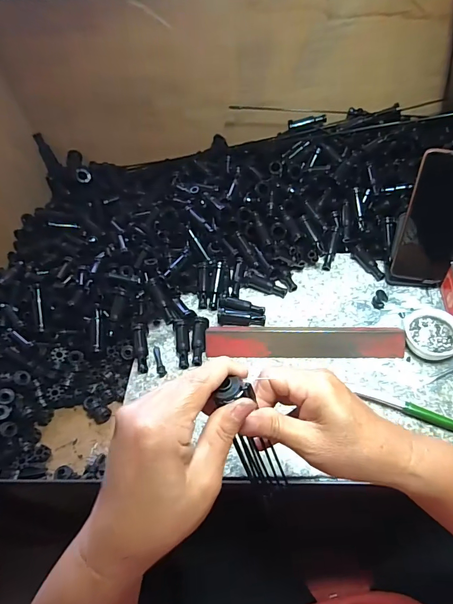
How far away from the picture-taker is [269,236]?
1.846ft

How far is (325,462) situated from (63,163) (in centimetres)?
80.2

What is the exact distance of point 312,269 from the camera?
0.584 metres

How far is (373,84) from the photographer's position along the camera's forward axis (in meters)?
0.642

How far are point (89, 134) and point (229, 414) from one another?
0.738 m

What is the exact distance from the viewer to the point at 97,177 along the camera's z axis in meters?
0.773

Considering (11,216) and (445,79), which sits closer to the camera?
(445,79)

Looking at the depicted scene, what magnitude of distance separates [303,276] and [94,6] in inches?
20.77

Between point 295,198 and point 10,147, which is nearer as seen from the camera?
point 295,198

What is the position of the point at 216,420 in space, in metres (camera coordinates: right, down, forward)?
(-0.005, 0.073, 0.219)

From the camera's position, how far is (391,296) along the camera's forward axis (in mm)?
532

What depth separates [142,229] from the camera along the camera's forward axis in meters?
0.596

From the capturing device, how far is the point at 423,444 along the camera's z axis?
0.238 m

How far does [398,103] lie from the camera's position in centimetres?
65.1

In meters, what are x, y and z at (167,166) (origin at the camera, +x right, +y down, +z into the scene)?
(-0.108, -0.260, 0.787)

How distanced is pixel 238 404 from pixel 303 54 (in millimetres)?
609

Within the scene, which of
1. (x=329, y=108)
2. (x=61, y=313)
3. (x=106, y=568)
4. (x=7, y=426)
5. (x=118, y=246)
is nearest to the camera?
(x=106, y=568)

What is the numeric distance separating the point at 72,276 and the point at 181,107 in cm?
38.2

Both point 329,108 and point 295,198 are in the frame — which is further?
point 329,108

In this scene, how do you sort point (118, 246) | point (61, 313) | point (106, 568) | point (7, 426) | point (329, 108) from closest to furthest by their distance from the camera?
point (106, 568), point (7, 426), point (61, 313), point (118, 246), point (329, 108)

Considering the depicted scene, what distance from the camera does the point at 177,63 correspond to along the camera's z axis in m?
0.692

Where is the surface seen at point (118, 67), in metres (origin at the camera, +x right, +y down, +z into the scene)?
(-0.177, -0.398, 0.718)

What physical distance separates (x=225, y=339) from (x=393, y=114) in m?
0.496
